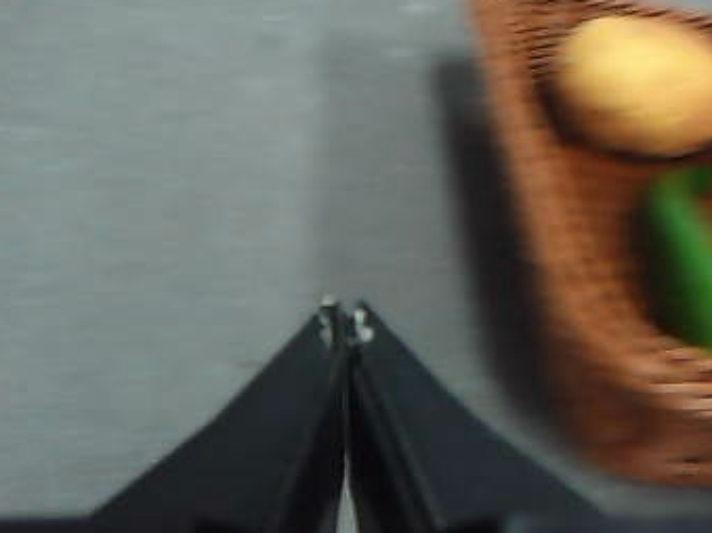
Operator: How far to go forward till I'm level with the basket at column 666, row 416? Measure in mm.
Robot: 103 mm
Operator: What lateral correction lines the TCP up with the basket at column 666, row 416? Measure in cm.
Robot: 8.7 cm to the right
